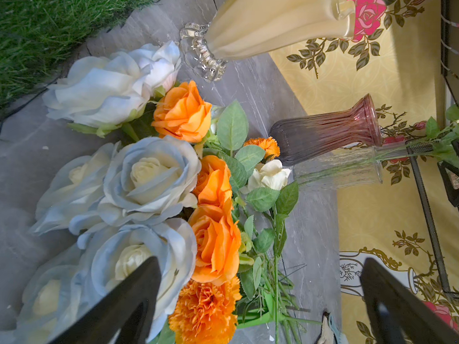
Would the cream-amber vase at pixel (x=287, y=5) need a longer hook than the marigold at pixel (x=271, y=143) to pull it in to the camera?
no
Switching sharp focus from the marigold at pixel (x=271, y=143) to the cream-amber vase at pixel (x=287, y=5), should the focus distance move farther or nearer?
nearer
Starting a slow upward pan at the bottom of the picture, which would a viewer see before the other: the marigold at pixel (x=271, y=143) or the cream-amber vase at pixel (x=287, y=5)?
the marigold
